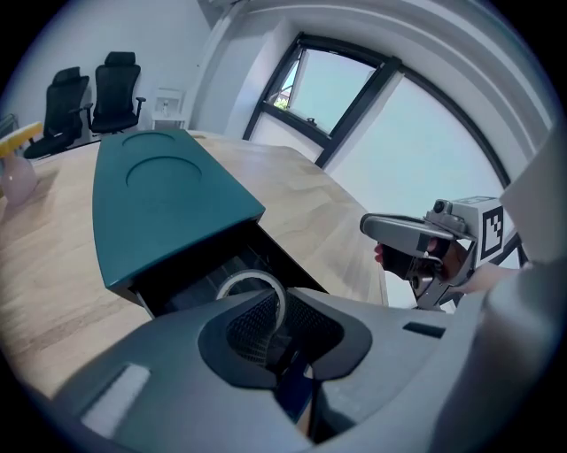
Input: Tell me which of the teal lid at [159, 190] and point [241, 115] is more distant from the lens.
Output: point [241, 115]
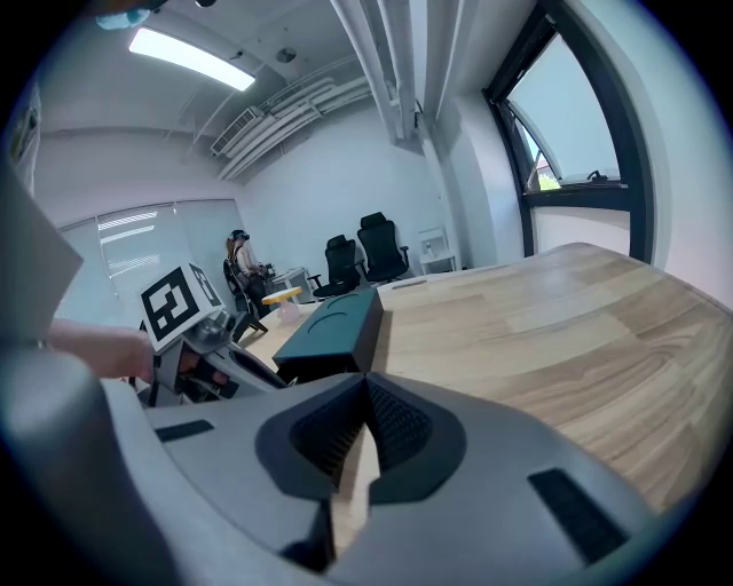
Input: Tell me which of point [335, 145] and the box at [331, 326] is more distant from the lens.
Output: point [335, 145]
